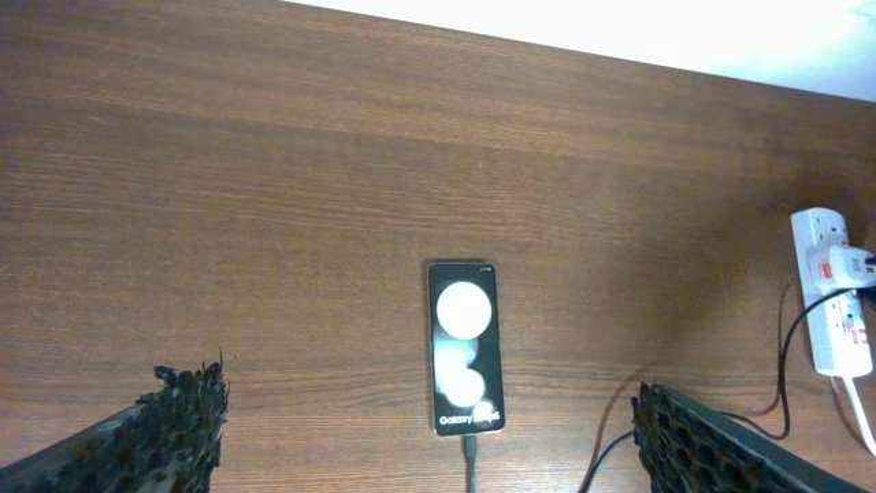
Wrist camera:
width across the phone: 6.9cm.
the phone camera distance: 44.9cm.
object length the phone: 16.5cm.
